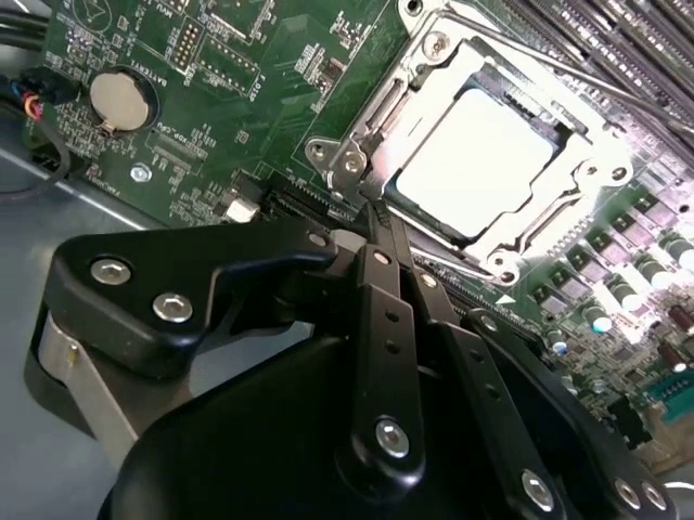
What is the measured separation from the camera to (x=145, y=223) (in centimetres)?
17.5

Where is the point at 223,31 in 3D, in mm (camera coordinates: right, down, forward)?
(-40, -74, 139)

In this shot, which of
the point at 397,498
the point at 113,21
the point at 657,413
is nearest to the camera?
the point at 397,498

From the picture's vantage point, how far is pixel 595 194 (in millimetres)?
160

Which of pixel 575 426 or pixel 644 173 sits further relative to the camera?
pixel 644 173

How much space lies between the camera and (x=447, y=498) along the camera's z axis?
68 millimetres

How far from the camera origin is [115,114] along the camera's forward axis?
150 millimetres

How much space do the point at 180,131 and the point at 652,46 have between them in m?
0.16

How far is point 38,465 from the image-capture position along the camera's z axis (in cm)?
25.6

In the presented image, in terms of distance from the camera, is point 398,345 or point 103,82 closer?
point 398,345

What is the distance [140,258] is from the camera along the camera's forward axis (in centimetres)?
8.2

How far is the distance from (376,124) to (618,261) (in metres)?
0.11

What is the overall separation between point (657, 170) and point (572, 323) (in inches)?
2.90

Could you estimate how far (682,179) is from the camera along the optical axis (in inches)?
6.12

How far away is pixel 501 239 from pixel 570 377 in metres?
0.10

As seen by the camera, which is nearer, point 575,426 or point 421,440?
point 421,440

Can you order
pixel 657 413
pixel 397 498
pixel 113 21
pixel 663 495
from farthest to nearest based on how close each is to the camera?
pixel 657 413 → pixel 113 21 → pixel 663 495 → pixel 397 498

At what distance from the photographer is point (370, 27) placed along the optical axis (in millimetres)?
136

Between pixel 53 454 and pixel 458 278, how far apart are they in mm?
259

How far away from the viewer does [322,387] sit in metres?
0.08

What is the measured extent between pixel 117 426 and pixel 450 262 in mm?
138

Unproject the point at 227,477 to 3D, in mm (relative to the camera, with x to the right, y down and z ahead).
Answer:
(-16, 30, 58)

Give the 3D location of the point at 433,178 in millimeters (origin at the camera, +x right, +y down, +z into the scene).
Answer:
(31, -28, 153)
